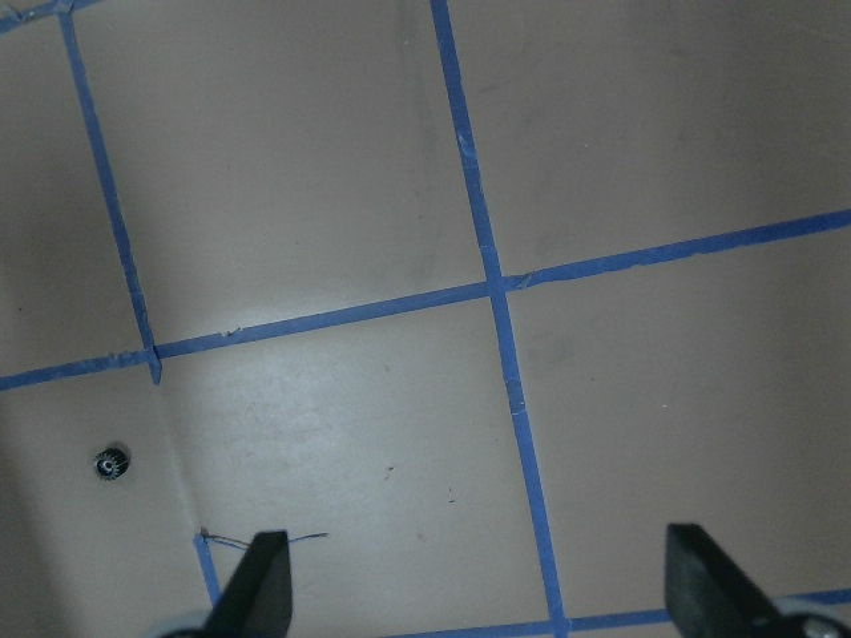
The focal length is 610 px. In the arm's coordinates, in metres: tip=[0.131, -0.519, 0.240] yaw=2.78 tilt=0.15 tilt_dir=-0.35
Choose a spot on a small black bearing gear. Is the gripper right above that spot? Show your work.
Small black bearing gear: pixel (113, 461)
Where the gripper would land: (506, 371)
Gap right in the picture ~ -0.285 m
Gap up in the picture ~ -0.070 m
Picture right, in the arm's axes = (cos(yaw), sin(yaw)) = (cos(2.78), sin(2.78)) = (-0.935, 0.354)
Picture up, in the arm's axes = (-sin(yaw), cos(yaw)) = (-0.354, -0.935)
Move = gap right * picture right + gap up * picture up = -0.285 * (-0.935, 0.354) + (-0.070) * (-0.354, -0.935) = (0.291, -0.035) m
Goal = tip + move = (0.131, -0.519) + (0.291, -0.035) = (0.422, -0.554) m
Length of the move = sqrt(0.291**2 + (-0.035)**2) = 0.293 m
Lined up (within 0.02 m)? 0.293 >= 0.02, so no
